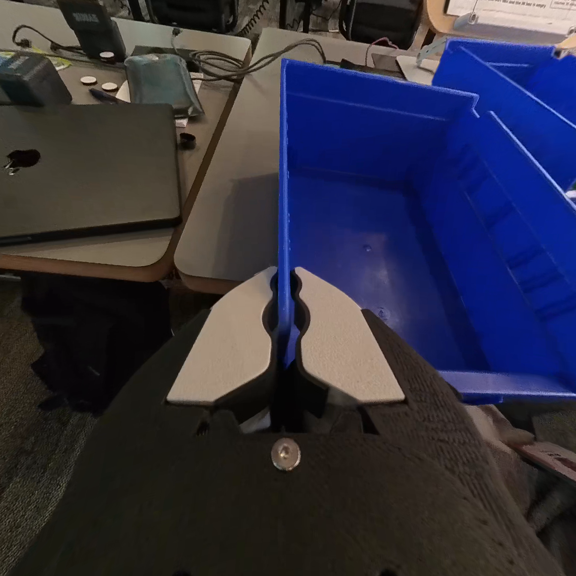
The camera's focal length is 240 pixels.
[INFO] pixel column 50, row 485-pixel column 169, row 145 closer to camera: pixel column 169, row 145
[INFO] pixel column 424, row 81-pixel column 290, row 377 closer to camera: pixel column 290, row 377
[INFO] pixel column 164, row 247-pixel column 481, row 320 closer to camera: pixel column 481, row 320
[INFO] pixel column 547, row 124 camera range: 24.8 centimetres
[INFO] pixel column 164, row 247 ↔ pixel column 424, row 81 distance: 63.9 centimetres
[INFO] direct distance pixel column 50, row 485–pixel column 547, row 124: 124.6 centimetres
[INFO] measured distance pixel column 481, row 320 to pixel column 290, row 377: 20.7 centimetres
